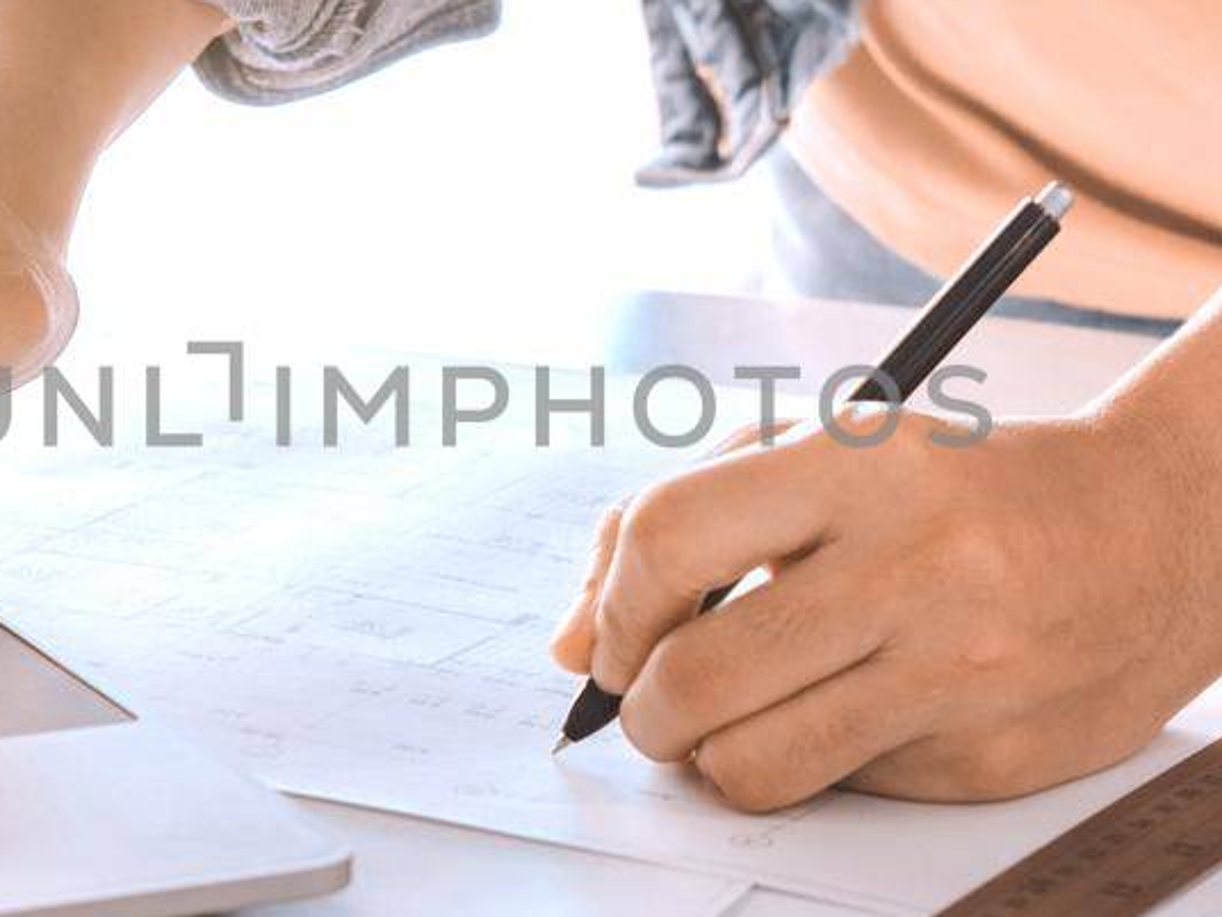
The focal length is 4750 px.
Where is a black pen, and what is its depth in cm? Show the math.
Position in the image: (897, 375)
Edge pixels: (555, 747), (1065, 192)
Size in pixels = √((1065 - 555)² + (747 - 192)²) = 754 px
Real size ≈ 13.2 cm
Depth = focal length · real size / size in pixels = 4750 · 13.2 / 754 = 83.2 cm
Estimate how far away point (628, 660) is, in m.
0.750
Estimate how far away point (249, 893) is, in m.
0.684
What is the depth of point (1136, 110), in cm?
108.7
